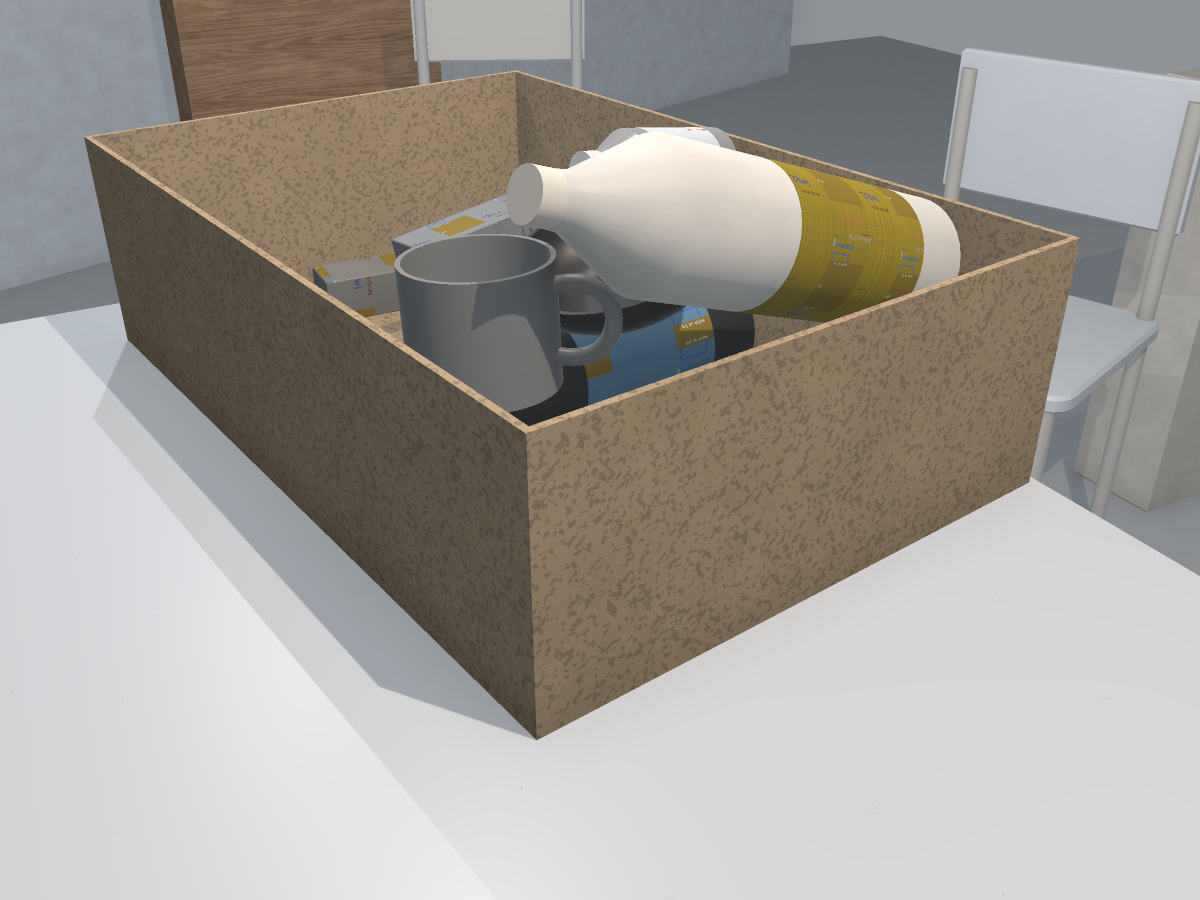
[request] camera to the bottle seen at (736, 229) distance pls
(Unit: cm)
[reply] 60.6
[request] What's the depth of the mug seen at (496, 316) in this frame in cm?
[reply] 61.8
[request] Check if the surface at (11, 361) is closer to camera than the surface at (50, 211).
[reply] yes
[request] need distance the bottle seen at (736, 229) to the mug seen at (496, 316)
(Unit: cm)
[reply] 13.3
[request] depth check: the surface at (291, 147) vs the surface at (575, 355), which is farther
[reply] surface at (291, 147)
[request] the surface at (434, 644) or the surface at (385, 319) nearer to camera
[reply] surface at (434, 644)
